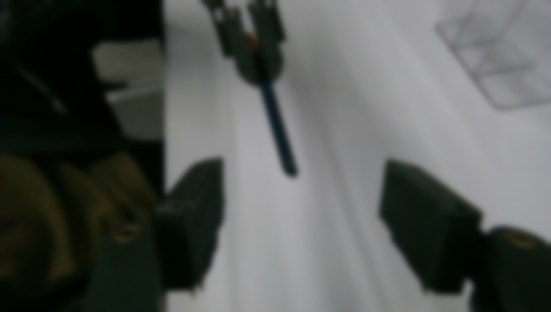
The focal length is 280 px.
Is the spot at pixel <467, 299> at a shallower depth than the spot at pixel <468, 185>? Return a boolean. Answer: True
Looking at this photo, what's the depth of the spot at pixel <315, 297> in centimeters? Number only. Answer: 18.7
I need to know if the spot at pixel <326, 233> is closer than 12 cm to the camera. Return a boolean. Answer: False
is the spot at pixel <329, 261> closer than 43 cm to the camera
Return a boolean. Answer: True
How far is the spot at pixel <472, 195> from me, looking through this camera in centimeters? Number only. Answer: 21.0
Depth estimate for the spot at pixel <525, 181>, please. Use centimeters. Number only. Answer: 21.2
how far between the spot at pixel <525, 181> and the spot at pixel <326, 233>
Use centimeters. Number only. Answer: 15.6
